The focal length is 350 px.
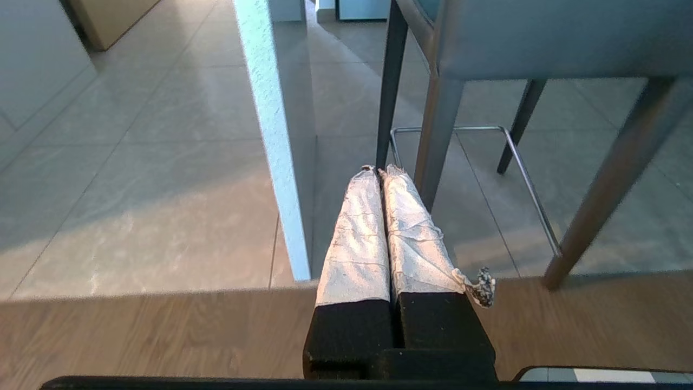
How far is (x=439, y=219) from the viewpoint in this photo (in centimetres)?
97.4

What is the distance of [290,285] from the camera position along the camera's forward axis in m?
0.826

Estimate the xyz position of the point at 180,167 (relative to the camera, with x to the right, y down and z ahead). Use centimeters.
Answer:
(-54.2, -10.4, 112.6)

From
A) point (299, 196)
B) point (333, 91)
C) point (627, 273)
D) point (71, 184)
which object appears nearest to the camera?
point (299, 196)

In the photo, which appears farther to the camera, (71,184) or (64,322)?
(71,184)

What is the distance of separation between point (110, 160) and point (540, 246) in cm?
133.6

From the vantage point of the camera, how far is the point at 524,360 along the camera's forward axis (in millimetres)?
713

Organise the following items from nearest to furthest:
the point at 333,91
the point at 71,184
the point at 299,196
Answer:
the point at 299,196, the point at 71,184, the point at 333,91

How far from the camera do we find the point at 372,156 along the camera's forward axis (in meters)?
1.172

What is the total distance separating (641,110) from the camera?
1.697ft

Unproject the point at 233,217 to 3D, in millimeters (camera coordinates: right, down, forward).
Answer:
(-319, 49, 975)

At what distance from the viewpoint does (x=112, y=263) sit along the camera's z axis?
2.860ft

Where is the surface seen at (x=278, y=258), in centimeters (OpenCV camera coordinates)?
(-17.6, 14.7, 87.8)

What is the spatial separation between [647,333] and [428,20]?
2.605 feet

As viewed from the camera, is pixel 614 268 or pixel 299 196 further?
pixel 614 268

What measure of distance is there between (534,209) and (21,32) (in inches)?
70.84

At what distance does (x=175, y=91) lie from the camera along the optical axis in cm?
147.7

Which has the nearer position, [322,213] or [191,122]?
[322,213]

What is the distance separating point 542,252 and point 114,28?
7.328ft

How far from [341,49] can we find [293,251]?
1.348 m

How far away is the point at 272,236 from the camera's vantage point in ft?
3.047

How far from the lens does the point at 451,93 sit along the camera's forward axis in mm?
464

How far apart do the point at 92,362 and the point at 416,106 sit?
49.48 inches
